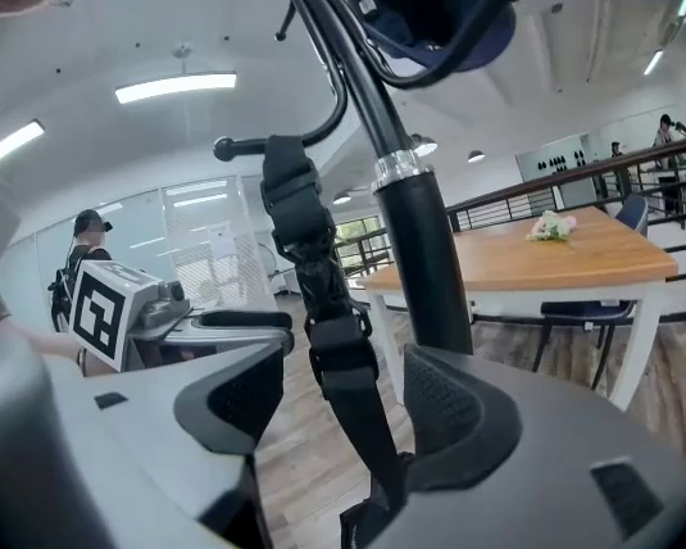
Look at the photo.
From the lens, the point at [181, 346] is about 12 cm away.
Ranking the hook at pixel [251, 149] and the point at [250, 181] by depth, the farther comes out as the point at [250, 181].
As for the point at [262, 89] and the point at [237, 122], the farther away is the point at [237, 122].
Between the point at [292, 226] and the point at [254, 202], the one more in the foreground is the point at [292, 226].
